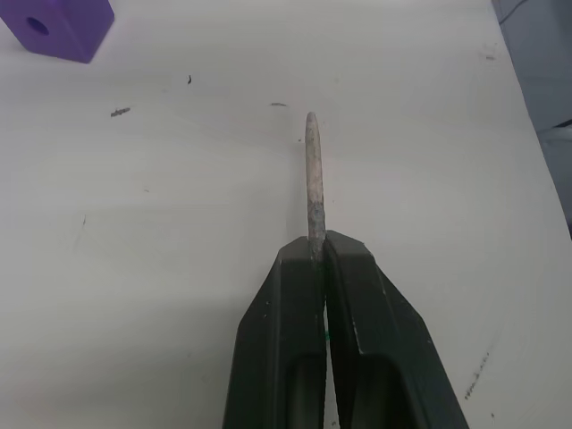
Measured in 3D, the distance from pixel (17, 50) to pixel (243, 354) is 18 centimeters.
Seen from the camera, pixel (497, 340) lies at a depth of 11 centimeters.
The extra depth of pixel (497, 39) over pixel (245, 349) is 10 centimeters.
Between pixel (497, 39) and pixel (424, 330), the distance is 16 centimeters.
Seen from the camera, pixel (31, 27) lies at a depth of 14 centimeters.
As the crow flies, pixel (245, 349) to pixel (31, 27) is 16 centimeters.
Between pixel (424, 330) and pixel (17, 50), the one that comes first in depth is pixel (424, 330).
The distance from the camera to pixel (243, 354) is 6 centimeters.
